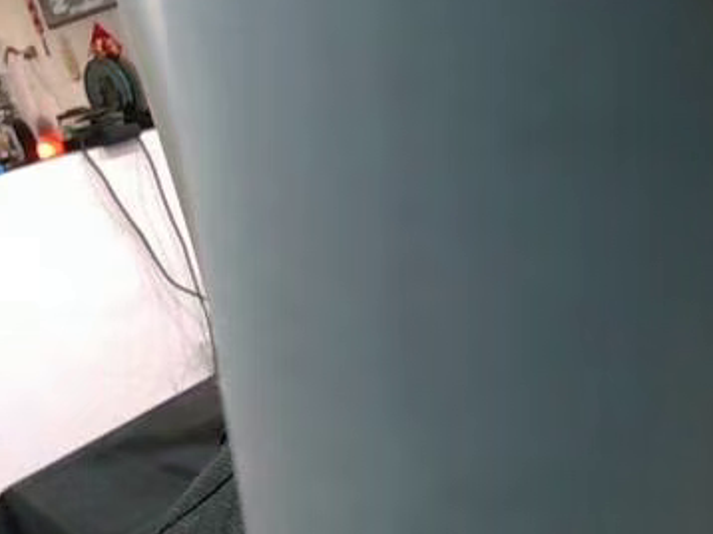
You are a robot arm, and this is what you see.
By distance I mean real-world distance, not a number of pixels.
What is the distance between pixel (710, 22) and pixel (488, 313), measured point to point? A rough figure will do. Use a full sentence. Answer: Pixel (488, 313) lies at a distance from pixel (710, 22) of about 2 cm.
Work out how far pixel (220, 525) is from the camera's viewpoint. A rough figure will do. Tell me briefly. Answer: The range from the camera to pixel (220, 525) is 7 cm.
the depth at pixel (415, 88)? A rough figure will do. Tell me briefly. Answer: Pixel (415, 88) has a depth from the camera of 4 cm.
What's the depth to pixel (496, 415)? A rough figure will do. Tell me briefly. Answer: Along the camera's viewing axis, pixel (496, 415) is 5 cm out.
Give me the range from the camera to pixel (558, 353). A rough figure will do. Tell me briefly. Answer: The camera is separated from pixel (558, 353) by 4 cm.
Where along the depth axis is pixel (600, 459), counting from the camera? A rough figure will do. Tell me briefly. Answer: The distance from the camera to pixel (600, 459) is 5 cm.
